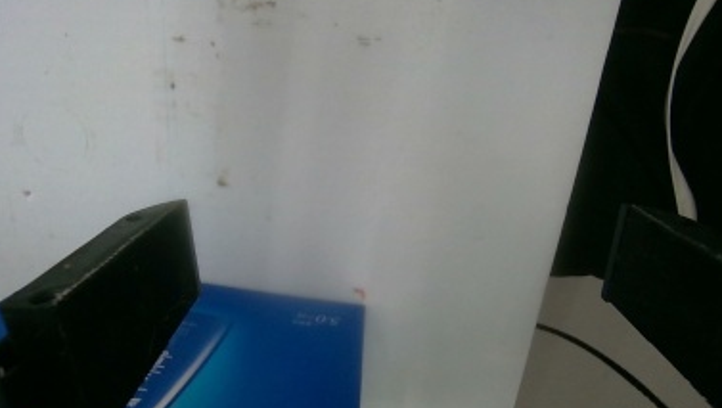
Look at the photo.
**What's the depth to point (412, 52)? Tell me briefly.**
It's about 27.8 centimeters away.

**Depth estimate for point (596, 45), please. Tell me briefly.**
Roughly 27.3 centimeters from the viewpoint.

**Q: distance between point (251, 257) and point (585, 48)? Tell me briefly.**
~28.0 centimeters

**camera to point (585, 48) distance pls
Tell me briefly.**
Around 27.4 centimeters.

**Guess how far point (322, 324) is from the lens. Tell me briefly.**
Roughly 29.9 centimeters from the viewpoint.

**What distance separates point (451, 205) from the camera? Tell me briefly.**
Somewhere near 30.9 centimeters.

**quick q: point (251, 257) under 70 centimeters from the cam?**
Yes.

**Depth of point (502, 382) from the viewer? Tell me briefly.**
Roughly 35.4 centimeters.

